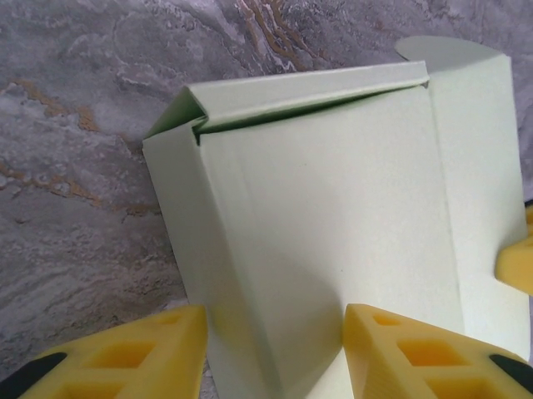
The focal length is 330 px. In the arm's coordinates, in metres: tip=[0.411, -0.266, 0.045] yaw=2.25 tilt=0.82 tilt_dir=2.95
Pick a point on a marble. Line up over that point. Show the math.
Marble: at (92, 68)
Going straight down, the gripper lands at: (275, 322)
Gap right in the picture ≈ -0.043 m
Gap up in the picture ≈ 0.072 m
Picture right, in the arm's axes = (cos(yaw), sin(yaw)) = (cos(2.25), sin(2.25)) = (-0.628, 0.778)
Picture up, in the arm's axes = (-sin(yaw), cos(yaw)) = (-0.778, -0.628)
Move = gap right · picture right + gap up · picture up = -0.043 · (-0.628, 0.778) + 0.072 · (-0.778, -0.628) = (-0.029, -0.079) m
Target = tip + move = (0.411, -0.266) + (-0.029, -0.079) = (0.382, -0.345) m
Length of the move = √((-0.029)² + (-0.079)²) = 0.084 m
Lined up before the move (within 0.02 m)? 0.084 ≥ 0.02, so no
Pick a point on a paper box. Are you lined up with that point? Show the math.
Paper box: at (321, 191)
Going straight down, the gripper lands at: (275, 322)
Gap right in the picture ≈ 0.007 m
Gap up in the picture ≈ 0.037 m
Picture right, in the arm's axes = (cos(yaw), sin(yaw)) = (cos(2.25), sin(2.25)) = (-0.628, 0.778)
Picture up, in the arm's axes = (-sin(yaw), cos(yaw)) = (-0.778, -0.628)
Move = gap right · picture right + gap up · picture up = 0.007 · (-0.628, 0.778) + 0.037 · (-0.778, -0.628) = (-0.033, -0.018) m
Target = tip + move = (0.411, -0.266) + (-0.033, -0.018) = (0.378, -0.284) m
Length of the move = √((-0.033)² + (-0.018)²) = 0.038 m
Lined up (within 0.02 m)? 0.038 ≥ 0.02, so no
